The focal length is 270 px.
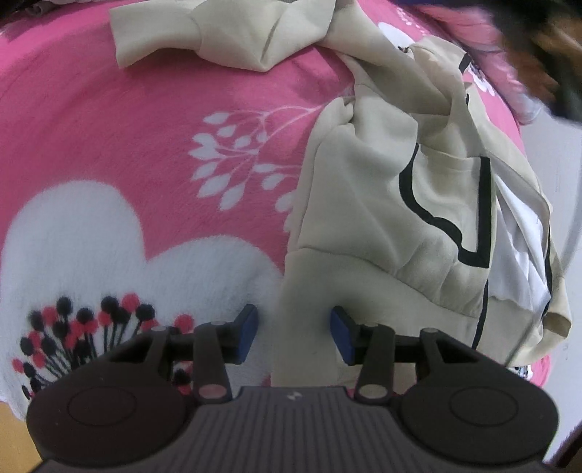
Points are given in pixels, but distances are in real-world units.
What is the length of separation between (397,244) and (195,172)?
0.133 metres

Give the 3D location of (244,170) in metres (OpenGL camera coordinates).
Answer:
(-0.031, 0.050, -0.167)

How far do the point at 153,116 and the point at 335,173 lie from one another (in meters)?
0.127

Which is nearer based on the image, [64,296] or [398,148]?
[64,296]

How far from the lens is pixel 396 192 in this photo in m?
0.174

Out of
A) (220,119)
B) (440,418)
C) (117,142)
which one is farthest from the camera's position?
(220,119)

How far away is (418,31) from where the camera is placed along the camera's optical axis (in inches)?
14.83

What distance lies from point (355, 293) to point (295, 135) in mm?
119

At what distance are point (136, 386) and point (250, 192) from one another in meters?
0.132

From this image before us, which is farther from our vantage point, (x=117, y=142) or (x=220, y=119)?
(x=220, y=119)

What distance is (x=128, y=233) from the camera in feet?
0.430

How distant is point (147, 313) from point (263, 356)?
2.68 inches

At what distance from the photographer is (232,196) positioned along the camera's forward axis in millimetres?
161

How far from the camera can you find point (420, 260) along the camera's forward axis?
0.171 m

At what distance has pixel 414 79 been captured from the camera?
20.8cm

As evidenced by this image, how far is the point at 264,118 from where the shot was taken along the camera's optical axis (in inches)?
7.17

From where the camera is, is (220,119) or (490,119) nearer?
(220,119)

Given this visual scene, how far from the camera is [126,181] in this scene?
13.5cm

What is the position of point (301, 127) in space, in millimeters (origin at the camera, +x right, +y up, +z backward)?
(7, 92, -192)

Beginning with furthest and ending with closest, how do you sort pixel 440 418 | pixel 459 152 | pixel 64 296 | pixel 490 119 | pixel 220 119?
pixel 490 119
pixel 459 152
pixel 220 119
pixel 64 296
pixel 440 418

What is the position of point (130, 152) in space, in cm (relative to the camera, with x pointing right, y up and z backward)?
(-10.0, 6.0, -13.9)

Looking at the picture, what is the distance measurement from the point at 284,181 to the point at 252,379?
125 millimetres

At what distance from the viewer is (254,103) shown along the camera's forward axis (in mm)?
182
